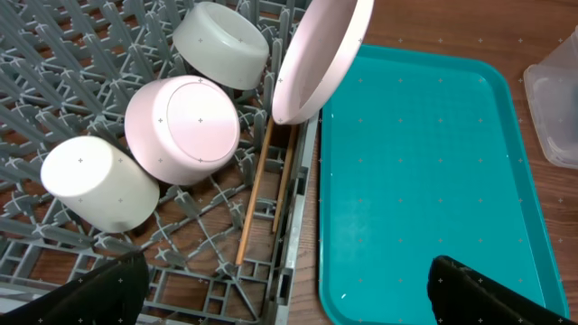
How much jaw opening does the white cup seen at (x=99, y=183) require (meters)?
0.064 m
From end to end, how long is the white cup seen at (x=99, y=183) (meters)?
0.104 m
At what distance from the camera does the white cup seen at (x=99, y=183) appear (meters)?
0.240 m
